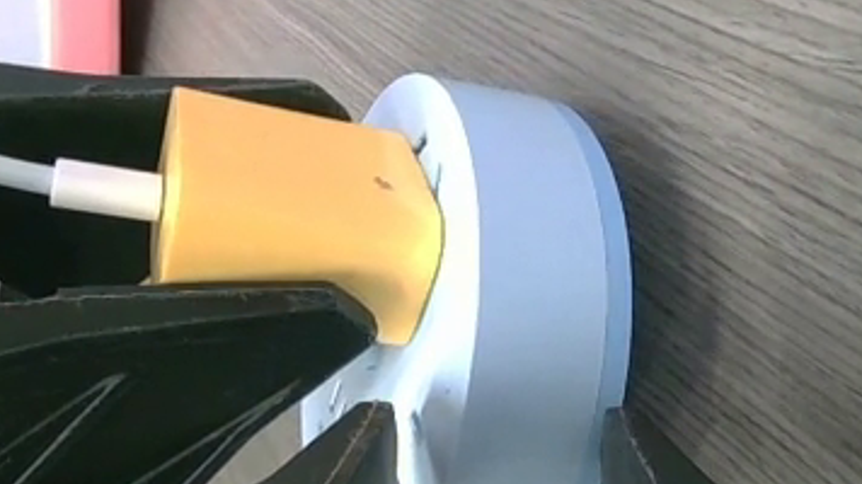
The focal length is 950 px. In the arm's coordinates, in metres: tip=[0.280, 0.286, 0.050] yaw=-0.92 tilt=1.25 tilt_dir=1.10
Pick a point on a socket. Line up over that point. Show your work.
Socket: at (533, 294)
Spot straight below the gripper: (494, 430)
Gap right in the image ~ 0.011 m
Gap up in the image ~ 0.021 m
Image right, in the arm's axes = (cos(yaw), sin(yaw)) = (cos(-0.92), sin(-0.92)) = (0.606, -0.796)
Image up, in the arm's axes = (-sin(yaw), cos(yaw)) = (0.796, 0.606)
Move = gap right * image right + gap up * image up = 0.011 * (0.606, -0.796) + 0.021 * (0.796, 0.606) = (0.023, 0.004) m
New position = tip + move = (0.280, 0.286) + (0.023, 0.004) = (0.303, 0.290) m
Length of the move = sqrt(0.023**2 + 0.004**2) = 0.023 m
Lined up already (within 0.02 m)? 0.023 >= 0.02, so no
